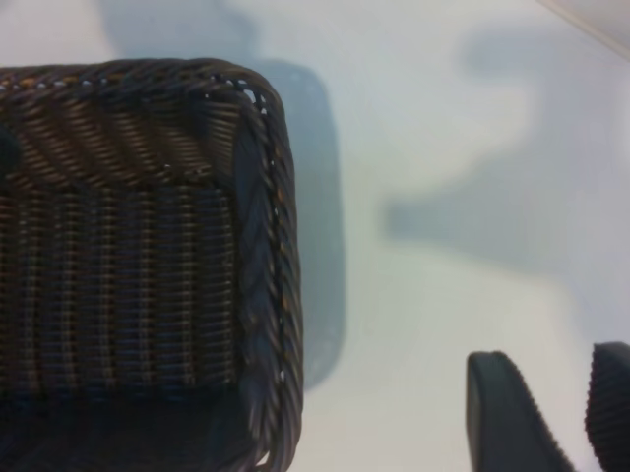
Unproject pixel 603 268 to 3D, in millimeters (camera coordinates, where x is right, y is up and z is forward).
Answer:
(194, -30, 347)

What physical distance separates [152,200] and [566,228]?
0.932ft

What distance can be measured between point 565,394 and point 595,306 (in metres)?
0.062

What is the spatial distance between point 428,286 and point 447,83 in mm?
152

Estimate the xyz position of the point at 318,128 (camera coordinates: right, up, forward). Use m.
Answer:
(0.000, 0.070, 0.365)

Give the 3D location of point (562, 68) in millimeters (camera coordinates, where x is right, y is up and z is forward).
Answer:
(182, 117, 380)

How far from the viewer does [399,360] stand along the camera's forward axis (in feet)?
1.094

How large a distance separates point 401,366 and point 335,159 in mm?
148

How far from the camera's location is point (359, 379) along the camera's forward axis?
33.0 centimetres

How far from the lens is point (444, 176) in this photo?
35.9 cm

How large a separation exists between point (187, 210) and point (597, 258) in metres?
0.280

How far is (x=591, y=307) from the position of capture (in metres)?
0.342

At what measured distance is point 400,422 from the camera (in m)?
0.325

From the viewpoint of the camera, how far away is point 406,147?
1.190 feet

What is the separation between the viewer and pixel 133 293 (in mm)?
330

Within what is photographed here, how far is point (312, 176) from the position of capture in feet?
1.173

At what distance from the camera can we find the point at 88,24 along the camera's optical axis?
37.6 centimetres

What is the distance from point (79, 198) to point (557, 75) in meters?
0.353
